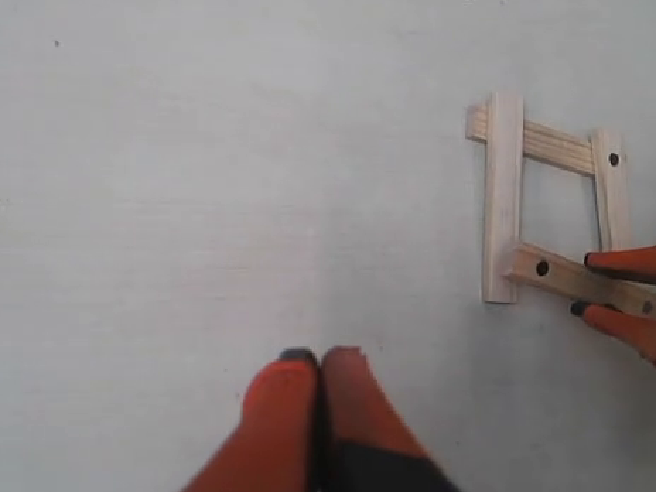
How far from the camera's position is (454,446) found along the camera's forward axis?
0.34 m

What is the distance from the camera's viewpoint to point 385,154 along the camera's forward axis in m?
0.35

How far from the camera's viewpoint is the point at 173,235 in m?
0.29

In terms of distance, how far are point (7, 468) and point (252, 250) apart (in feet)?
0.41

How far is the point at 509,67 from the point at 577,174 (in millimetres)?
74

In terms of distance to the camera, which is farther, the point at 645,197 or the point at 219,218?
the point at 645,197

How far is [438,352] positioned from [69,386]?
0.17 m

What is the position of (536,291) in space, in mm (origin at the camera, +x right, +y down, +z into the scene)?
(112, 25, 380)

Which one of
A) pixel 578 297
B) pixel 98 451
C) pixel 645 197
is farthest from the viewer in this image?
pixel 645 197

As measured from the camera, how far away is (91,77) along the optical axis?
282mm

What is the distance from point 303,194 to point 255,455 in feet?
0.80

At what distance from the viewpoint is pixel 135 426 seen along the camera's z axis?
10.81 inches

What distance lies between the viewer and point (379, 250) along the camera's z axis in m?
0.34

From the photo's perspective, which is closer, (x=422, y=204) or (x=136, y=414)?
(x=136, y=414)

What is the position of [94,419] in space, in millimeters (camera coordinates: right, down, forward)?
(-89, 66, 268)

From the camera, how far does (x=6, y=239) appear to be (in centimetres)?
26.0

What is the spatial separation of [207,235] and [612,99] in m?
0.28

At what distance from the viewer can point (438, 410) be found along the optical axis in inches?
13.44

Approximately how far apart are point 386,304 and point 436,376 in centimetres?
4.4

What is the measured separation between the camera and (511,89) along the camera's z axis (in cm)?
39.1

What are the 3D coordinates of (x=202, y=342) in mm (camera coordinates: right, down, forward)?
(-52, 40, 291)

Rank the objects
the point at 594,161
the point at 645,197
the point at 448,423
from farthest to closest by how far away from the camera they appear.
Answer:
1. the point at 645,197
2. the point at 594,161
3. the point at 448,423

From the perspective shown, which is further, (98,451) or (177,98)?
(177,98)
